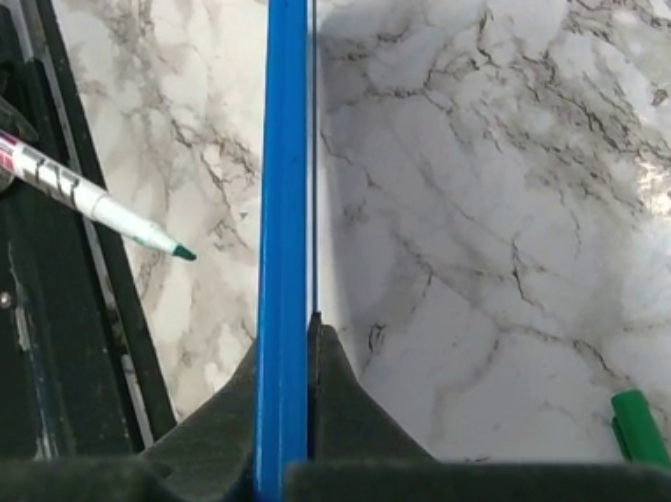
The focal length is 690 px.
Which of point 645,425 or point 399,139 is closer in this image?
point 645,425

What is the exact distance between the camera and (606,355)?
25.3 cm

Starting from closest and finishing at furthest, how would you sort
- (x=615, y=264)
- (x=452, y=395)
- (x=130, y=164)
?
1. (x=615, y=264)
2. (x=452, y=395)
3. (x=130, y=164)

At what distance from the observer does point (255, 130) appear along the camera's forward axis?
0.386 meters

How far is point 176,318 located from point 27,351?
0.132 meters

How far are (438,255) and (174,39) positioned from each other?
25.4cm

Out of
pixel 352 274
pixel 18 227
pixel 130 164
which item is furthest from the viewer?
pixel 18 227

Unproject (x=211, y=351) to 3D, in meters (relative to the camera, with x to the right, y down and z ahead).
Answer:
(-0.065, 0.053, 0.361)

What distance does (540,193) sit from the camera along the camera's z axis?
0.931ft

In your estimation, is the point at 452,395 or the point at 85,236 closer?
the point at 452,395

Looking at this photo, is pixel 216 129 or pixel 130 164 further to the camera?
pixel 130 164

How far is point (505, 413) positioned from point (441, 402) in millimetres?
27

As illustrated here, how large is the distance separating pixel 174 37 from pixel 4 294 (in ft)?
0.700

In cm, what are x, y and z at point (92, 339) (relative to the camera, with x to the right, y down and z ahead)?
(-14.6, 5.3, 41.2)

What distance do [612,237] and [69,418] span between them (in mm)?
317

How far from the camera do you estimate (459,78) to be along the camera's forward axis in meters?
0.320

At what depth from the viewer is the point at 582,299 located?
0.263 m

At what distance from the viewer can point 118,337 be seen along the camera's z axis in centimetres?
40.7

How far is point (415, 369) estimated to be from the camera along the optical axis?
0.965ft

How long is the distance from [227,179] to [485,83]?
0.505ft

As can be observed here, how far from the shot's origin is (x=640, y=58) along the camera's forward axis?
10.82 inches

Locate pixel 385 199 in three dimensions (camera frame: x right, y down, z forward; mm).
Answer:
(23, -24, 325)

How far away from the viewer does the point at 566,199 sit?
0.277m
